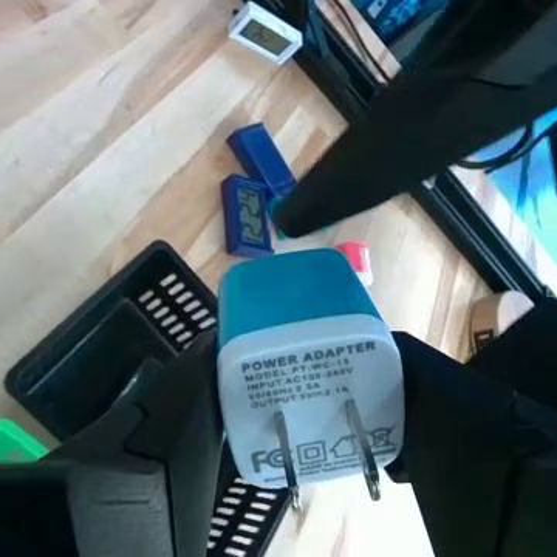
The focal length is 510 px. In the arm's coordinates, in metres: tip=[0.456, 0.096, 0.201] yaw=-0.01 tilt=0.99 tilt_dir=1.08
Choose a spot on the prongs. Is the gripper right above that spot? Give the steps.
Prongs: pixel (361, 444)
Where the gripper would land: (57, 459)
Error right in the image: about -0.004 m
Error up in the image: about -0.020 m (measured in the arm's xy plane; from this camera angle, the point appears above the landing spot)
Image right, in the arm's axes = (cos(yaw), sin(yaw)) = (cos(-0.01), sin(-0.01)) = (1.000, -0.010)
Image up, in the arm's axes = (-sin(yaw), cos(yaw)) = (0.010, 1.000)
Move = error right * image right + error up * image up = -0.004 * (1.000, -0.010) + (-0.020) * (0.010, 1.000) = (-0.004, -0.020) m
New position = tip + move = (0.456, 0.096) + (-0.004, -0.020) = (0.452, 0.076) m
Length of the move = sqrt((-0.004)^2 + (-0.020)^2) = 0.02040 m
Lined up (within 0.02 m)? 0.02040 >= 0.02, so no
